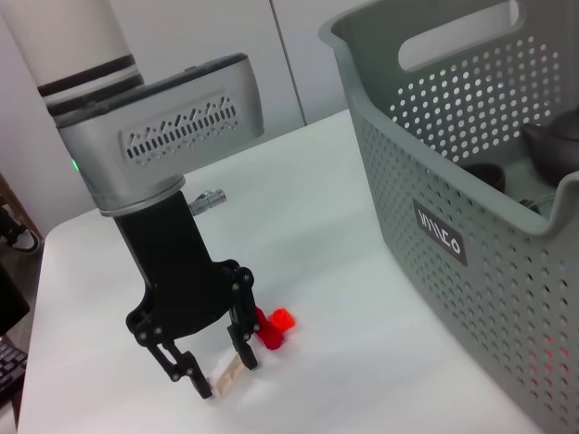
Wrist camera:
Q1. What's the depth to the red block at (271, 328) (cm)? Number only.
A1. 43.0

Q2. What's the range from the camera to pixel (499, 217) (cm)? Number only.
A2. 23.7

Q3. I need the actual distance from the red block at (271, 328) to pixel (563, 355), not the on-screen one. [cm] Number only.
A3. 22.7

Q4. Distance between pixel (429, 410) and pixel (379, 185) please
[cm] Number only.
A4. 15.5

